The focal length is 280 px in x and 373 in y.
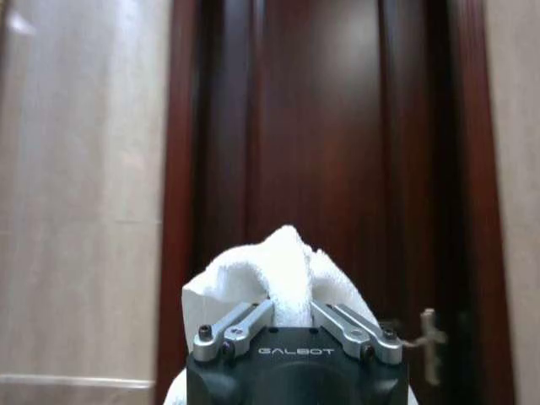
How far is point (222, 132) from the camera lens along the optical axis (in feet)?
2.726

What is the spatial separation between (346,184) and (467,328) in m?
0.401

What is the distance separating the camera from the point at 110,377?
0.721 meters

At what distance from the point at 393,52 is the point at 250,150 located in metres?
0.485

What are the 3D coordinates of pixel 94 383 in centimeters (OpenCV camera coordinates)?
(-47.2, 35.1, 72.4)

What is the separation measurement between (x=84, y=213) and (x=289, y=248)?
806mm

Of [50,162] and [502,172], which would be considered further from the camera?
[50,162]

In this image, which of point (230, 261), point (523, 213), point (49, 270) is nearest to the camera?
point (230, 261)

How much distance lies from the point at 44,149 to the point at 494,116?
1263 mm

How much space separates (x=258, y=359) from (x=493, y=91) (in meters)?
0.864

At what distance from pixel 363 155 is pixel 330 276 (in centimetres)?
64.8

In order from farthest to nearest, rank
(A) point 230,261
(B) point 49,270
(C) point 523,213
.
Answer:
(B) point 49,270
(C) point 523,213
(A) point 230,261

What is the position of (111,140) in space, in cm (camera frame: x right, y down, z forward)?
(-47.0, -14.4, 80.2)

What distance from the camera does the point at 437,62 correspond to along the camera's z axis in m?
0.791

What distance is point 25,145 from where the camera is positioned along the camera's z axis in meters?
0.839

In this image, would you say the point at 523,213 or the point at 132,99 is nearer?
the point at 523,213

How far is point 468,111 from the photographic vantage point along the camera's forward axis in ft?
2.259

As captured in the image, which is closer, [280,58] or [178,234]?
[178,234]

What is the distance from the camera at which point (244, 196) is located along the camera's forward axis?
80.5 centimetres

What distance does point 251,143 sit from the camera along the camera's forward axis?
82.0cm

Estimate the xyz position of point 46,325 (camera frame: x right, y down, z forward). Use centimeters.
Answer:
(-62.5, 24.7, 75.9)

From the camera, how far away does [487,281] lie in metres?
0.636

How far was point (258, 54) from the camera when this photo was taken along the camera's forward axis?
85.0cm
